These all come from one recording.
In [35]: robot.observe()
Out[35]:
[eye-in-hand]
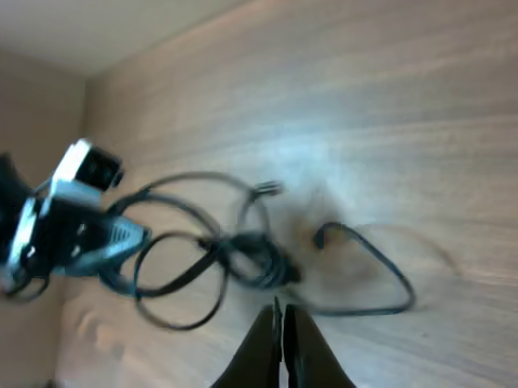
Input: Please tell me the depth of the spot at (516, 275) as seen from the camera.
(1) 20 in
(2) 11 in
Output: 2
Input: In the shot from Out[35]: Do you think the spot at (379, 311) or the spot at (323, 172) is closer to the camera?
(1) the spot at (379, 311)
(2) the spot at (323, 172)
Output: 1
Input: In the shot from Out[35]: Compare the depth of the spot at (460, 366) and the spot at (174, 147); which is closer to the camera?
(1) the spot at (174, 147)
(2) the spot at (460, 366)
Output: 2
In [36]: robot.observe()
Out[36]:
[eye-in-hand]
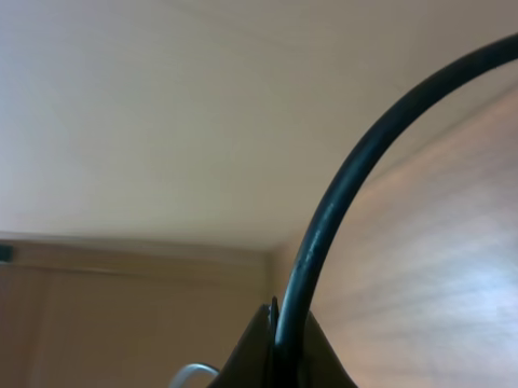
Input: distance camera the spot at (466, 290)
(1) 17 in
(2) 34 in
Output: 1
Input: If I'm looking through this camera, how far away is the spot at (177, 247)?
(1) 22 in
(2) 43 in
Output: 2
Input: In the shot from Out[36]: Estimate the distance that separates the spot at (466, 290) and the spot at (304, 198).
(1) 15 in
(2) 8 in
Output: 1
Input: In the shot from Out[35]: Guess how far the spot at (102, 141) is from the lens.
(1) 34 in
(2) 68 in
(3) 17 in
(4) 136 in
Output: 1
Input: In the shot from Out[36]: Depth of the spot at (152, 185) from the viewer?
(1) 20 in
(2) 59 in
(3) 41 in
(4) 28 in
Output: 4
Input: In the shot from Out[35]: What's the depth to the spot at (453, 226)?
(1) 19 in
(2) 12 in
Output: 2
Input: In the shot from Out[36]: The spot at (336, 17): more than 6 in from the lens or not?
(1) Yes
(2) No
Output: 1
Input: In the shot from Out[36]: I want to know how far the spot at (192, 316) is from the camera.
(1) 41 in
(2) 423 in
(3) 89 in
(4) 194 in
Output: 1
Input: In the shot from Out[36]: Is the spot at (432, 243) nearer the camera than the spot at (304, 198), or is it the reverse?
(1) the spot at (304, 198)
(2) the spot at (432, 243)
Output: 2
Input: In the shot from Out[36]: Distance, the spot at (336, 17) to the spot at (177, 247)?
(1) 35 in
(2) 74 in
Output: 1
